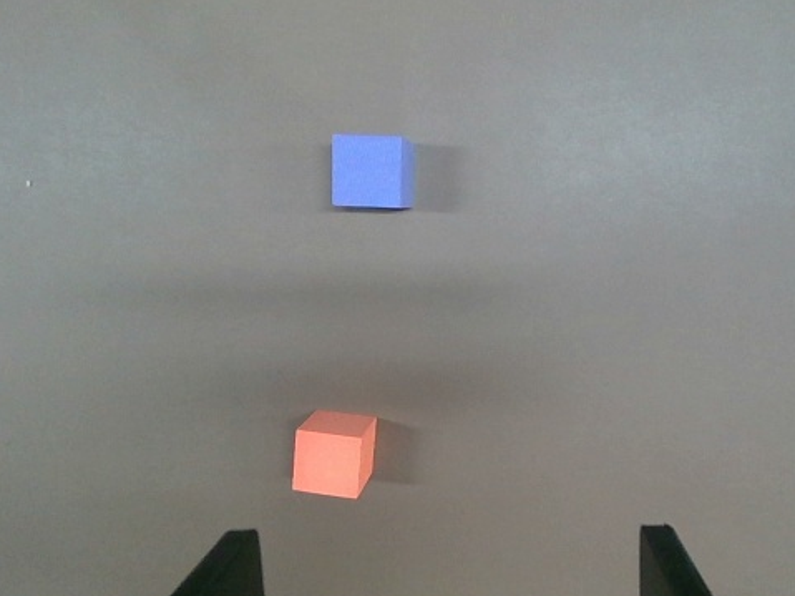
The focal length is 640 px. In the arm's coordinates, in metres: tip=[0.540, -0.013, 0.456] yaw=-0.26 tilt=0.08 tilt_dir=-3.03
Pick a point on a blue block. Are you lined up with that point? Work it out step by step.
Blue block: pixel (374, 168)
Where the gripper would land: (515, 297)
Gap right in the image ~ -0.116 m
Gap up in the image ~ 0.119 m
Image right, in the arm's axes = (cos(yaw), sin(yaw)) = (cos(-0.26), sin(-0.26)) = (0.966, -0.257)
Image up, in the arm's axes = (-sin(yaw), cos(yaw)) = (0.257, 0.966)
Move = gap right * image right + gap up * image up = -0.116 * (0.966, -0.257) + 0.119 * (0.257, 0.966) = (-0.081, 0.145) m
Target = tip + move = (0.540, -0.013) + (-0.081, 0.145) = (0.459, 0.132) m
Length of the move = sqrt((-0.081)**2 + 0.145**2) = 0.166 m
Lined up (within 0.02 m)? 0.166 >= 0.02, so no
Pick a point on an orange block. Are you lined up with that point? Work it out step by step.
Orange block: pixel (332, 442)
Where the gripper would land: (515, 297)
Gap right in the image ~ -0.165 m
Gap up in the image ~ -0.125 m
Image right, in the arm's axes = (cos(yaw), sin(yaw)) = (cos(-0.26), sin(-0.26)) = (0.966, -0.257)
Image up, in the arm's axes = (-sin(yaw), cos(yaw)) = (0.257, 0.966)
Move = gap right * image right + gap up * image up = -0.165 * (0.966, -0.257) + (-0.125) * (0.257, 0.966) = (-0.192, -0.078) m
Target = tip + move = (0.540, -0.013) + (-0.192, -0.078) = (0.348, -0.091) m
Length of the move = sqrt((-0.192)**2 + (-0.078)**2) = 0.207 m
Lined up (within 0.02 m)? 0.207 >= 0.02, so no
